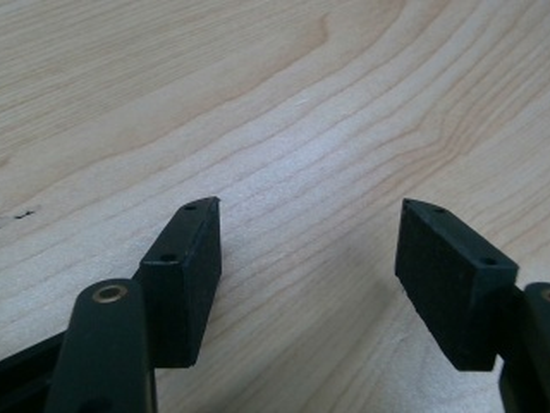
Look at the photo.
what is distance between pixel column 322, row 357 and pixel column 43, row 148
Options: 27.5 centimeters | 10.7 centimeters | 17.1 centimeters
Answer:
10.7 centimeters
Depth estimate for pixel column 217, row 119, please.
Options: 22.2 centimeters | 13.1 centimeters
Answer:
13.1 centimeters
Give the depth of pixel column 23, row 181 relative to the camera.
Options: 21.3 centimeters | 11.4 centimeters | 6.0 centimeters
Answer:
11.4 centimeters
Kindly provide the distance between pixel column 256, row 157 and pixel column 23, row 181.
Options: 7.3 centimeters | 4.8 centimeters
Answer:
7.3 centimeters
What's the camera's distance to pixel column 256, row 157?
Options: 12.6 centimeters | 23.7 centimeters | 44.4 centimeters
Answer:
12.6 centimeters
